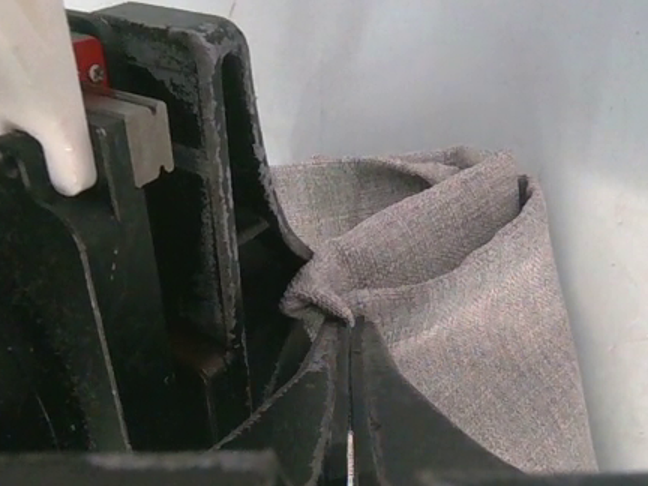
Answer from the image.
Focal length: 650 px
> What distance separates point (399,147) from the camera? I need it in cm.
Its depth is about 20.7cm.
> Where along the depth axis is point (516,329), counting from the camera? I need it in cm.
Around 16.6cm.
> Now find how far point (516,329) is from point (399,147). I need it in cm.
Best guess: 7.2cm.
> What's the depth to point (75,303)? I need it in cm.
That's 9.0cm.
